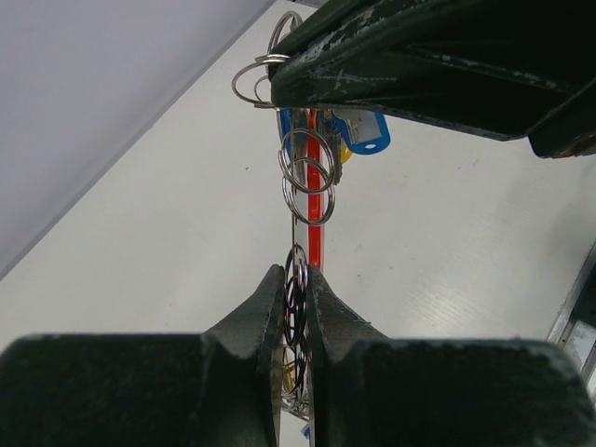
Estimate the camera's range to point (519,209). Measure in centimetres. 47.3 cm
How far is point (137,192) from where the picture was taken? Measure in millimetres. 624 mm
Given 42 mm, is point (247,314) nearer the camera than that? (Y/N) N
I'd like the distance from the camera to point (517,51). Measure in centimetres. 9.1 cm
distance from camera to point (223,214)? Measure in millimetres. 566 mm
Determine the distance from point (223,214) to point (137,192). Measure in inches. 6.9 in
